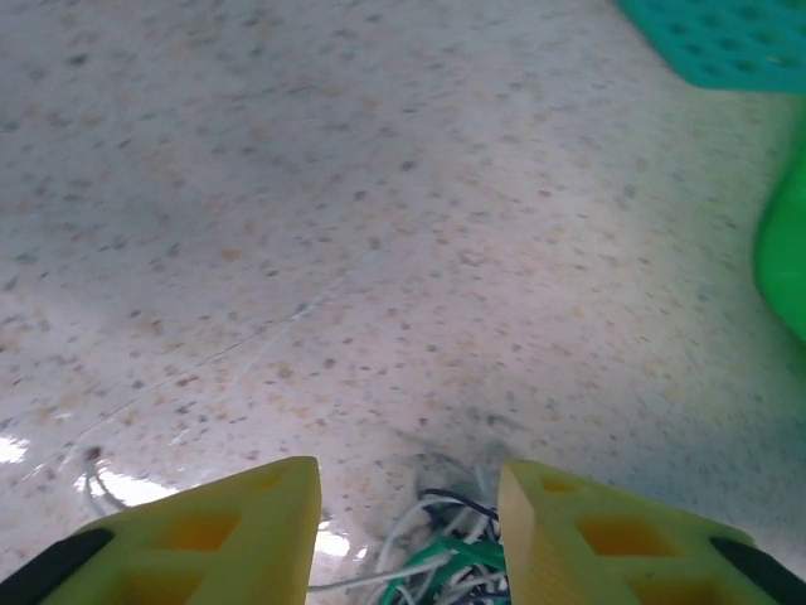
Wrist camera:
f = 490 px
1. The gripper needs to line up with the basket at pixel x=734, y=44; what side-to-side move does that take?
A) 10 cm left
B) 10 cm right
B) 10 cm right
2. Can you tell how far the basket at pixel x=734, y=44 is from the camera?
A) 28 cm
B) 15 cm
B) 15 cm
